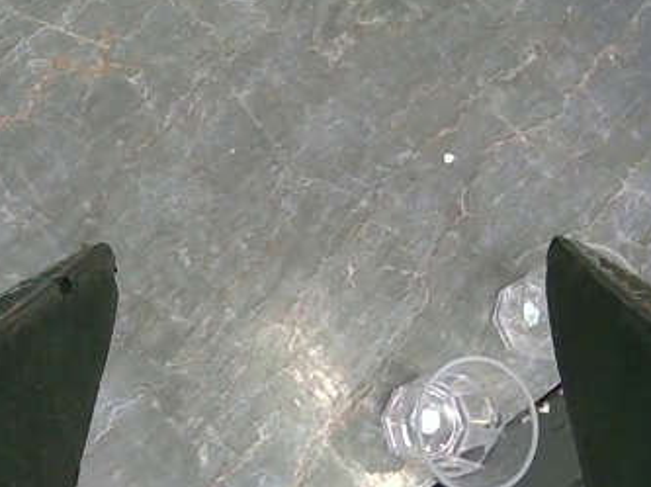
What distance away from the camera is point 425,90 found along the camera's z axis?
48.4 centimetres

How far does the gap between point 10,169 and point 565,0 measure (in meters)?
0.386

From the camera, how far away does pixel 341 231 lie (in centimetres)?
45.0

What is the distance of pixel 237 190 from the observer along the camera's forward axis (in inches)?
17.23

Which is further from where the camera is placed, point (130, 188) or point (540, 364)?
point (540, 364)

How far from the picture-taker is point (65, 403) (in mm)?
125

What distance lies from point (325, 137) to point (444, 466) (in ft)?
0.648

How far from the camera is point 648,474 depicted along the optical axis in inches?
4.08

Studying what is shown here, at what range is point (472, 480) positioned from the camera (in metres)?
0.432

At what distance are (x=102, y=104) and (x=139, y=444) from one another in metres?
0.183

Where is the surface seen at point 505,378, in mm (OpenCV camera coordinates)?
(105, 78, 457)

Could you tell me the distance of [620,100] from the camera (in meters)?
0.526

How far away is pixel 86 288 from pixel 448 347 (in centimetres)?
34.3

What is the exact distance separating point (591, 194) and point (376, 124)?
15.4 cm

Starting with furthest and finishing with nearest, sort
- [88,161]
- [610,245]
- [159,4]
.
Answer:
1. [610,245]
2. [159,4]
3. [88,161]

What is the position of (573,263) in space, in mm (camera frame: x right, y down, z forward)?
(43, 3, 133)

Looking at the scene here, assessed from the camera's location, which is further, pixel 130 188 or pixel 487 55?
pixel 487 55

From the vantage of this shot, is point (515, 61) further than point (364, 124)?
Yes

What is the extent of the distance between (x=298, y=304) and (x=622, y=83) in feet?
0.936

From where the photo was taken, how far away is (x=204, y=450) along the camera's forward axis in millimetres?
406

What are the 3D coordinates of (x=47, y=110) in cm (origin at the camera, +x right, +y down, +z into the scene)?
(-15.2, -7.3, 41.8)

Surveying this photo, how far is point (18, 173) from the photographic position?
0.407 metres

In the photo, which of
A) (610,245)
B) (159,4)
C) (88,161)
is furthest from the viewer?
(610,245)
